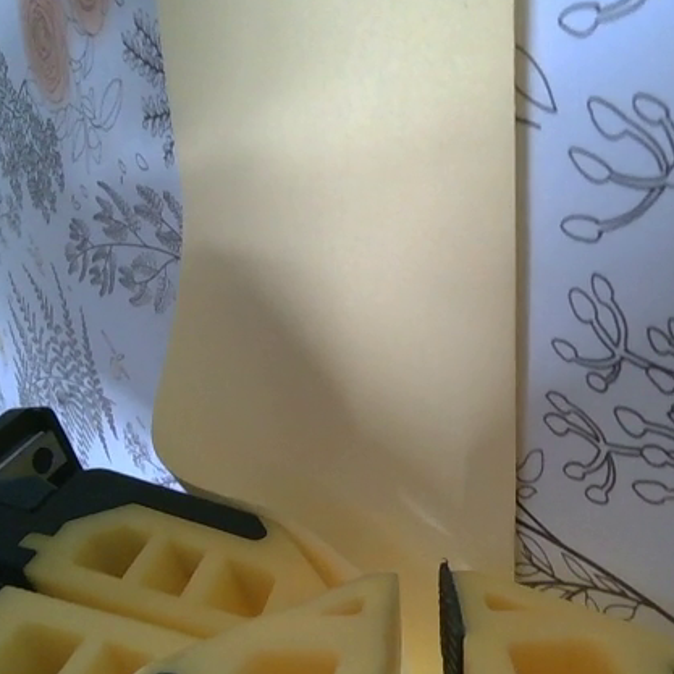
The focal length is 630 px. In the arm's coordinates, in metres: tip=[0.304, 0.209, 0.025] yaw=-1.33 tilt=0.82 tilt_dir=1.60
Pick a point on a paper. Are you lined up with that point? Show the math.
Paper: pixel (338, 393)
Going straight down, the gripper lands at: (481, 564)
Offset right in the image ≈ -0.033 m
Offset up in the image ≈ 0.021 m
Image right, in the arm's axes = (cos(yaw), sin(yaw)) = (cos(-1.33), sin(-1.33)) = (0.238, -0.971)
Image up, in the arm's axes = (-sin(yaw), cos(yaw)) = (0.971, 0.238)
Move = offset right · image right + offset up · image up = -0.033 · (0.238, -0.971) + 0.021 · (0.971, 0.238) = (0.013, 0.037) m
Goal = tip + move = (0.304, 0.209) + (0.013, 0.037) = (0.317, 0.246) m
Distance to move = √(0.013² + 0.037²) = 0.039 m
Lined up (within 0.02 m)? 0.039 ≥ 0.02, so no
